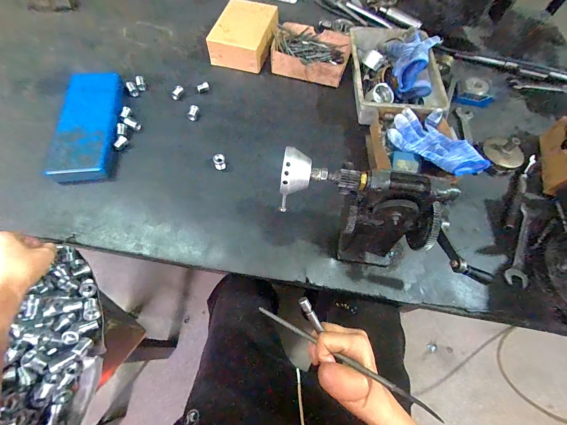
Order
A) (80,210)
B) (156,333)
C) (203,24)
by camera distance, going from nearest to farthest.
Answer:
(80,210) < (203,24) < (156,333)

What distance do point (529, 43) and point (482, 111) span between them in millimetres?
308

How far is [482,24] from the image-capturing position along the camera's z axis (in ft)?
2.31

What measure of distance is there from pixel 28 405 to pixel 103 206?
0.28 m

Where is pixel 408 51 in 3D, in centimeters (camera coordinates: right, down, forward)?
(24.9, -32.1, 53.5)

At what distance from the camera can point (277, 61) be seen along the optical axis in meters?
0.59

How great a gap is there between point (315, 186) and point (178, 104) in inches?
13.34

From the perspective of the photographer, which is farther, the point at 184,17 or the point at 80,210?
the point at 184,17

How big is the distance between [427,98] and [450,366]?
85.0 cm

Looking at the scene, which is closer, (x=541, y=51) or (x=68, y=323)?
(x=68, y=323)

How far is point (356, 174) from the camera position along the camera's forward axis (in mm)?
296

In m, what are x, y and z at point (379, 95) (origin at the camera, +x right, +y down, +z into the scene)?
(0.197, -0.240, 0.549)

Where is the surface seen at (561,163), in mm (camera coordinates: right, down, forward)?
(499, -89, 482)

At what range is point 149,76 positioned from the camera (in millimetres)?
586

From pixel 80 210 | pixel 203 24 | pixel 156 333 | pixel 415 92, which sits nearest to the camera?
pixel 80 210

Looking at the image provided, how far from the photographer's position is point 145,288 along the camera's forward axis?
919 millimetres

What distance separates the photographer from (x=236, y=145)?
53.0cm

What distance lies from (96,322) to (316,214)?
36.0 cm

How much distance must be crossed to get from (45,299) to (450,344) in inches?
42.54

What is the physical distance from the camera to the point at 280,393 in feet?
1.41

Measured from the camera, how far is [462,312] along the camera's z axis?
1.339 feet

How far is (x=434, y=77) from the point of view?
54.4 cm

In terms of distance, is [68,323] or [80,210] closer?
[68,323]
